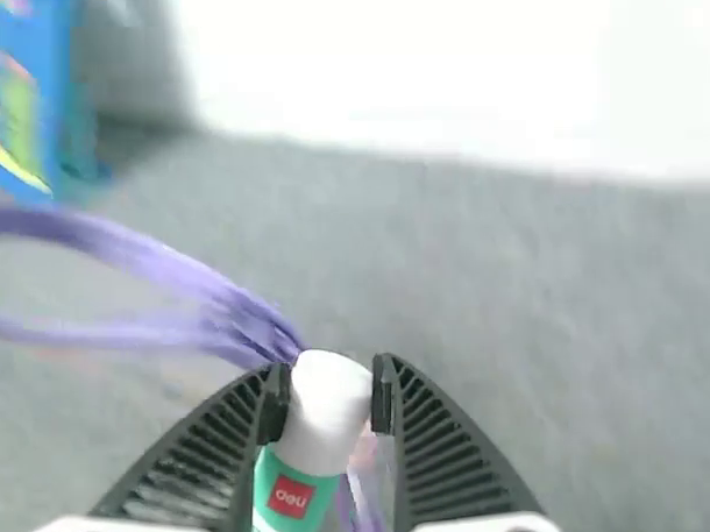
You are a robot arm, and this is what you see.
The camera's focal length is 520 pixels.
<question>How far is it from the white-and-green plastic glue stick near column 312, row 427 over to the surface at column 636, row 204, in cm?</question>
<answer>~40.9 cm</answer>
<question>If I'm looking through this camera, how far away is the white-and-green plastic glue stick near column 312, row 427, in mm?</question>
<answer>Roughly 121 mm from the viewpoint.</answer>
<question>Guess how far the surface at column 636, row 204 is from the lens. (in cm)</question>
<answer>About 43.7 cm from the camera.</answer>
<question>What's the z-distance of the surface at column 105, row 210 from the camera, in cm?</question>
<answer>The surface at column 105, row 210 sits about 51.8 cm away.</answer>
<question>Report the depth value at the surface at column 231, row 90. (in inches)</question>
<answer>Depth: 22.2 in.</answer>
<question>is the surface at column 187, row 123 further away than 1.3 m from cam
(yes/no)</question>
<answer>no</answer>
